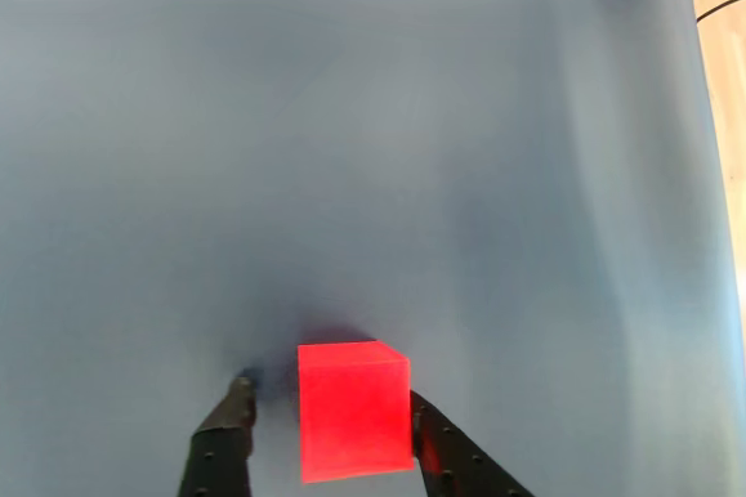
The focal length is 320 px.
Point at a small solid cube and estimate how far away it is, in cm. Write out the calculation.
Pixel: (354, 411)
Edges: (299, 413), (409, 410)
Size in the image = sqrt((409 - 299)^2 + (413 - 410)^2) = 110 px
Actual size ≈ 3.7 cm
Depth = focal length * actual size / size in the image = 320 * 3.7 / 110 = 10.8 cm
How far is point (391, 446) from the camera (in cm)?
10.5
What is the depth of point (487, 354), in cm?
15.1
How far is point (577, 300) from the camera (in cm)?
15.7
